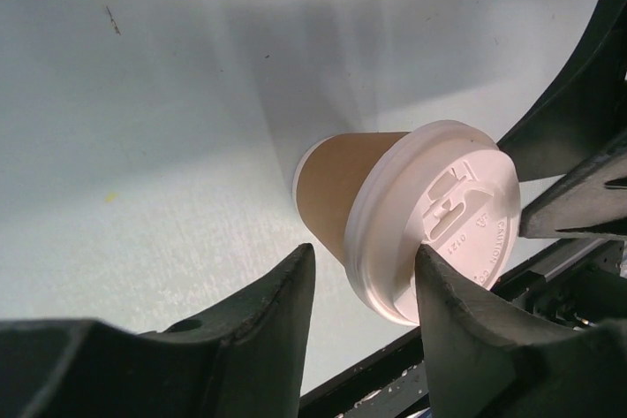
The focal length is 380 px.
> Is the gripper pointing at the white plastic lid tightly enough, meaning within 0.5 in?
No.
